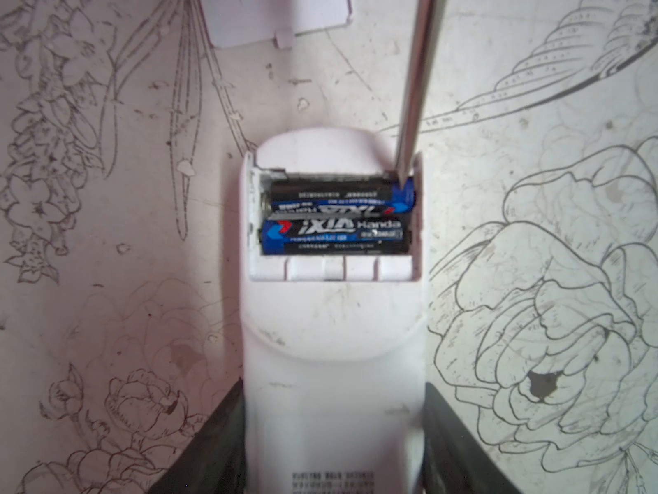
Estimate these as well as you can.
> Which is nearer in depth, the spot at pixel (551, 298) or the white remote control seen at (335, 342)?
white remote control seen at (335, 342)
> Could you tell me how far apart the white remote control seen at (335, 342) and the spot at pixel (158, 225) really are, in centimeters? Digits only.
7.6
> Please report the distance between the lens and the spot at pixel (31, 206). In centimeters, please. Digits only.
10.0
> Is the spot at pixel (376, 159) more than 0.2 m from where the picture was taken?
nope
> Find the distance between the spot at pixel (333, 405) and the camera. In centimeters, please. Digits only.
8.0
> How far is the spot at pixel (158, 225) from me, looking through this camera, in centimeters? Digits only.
10.3
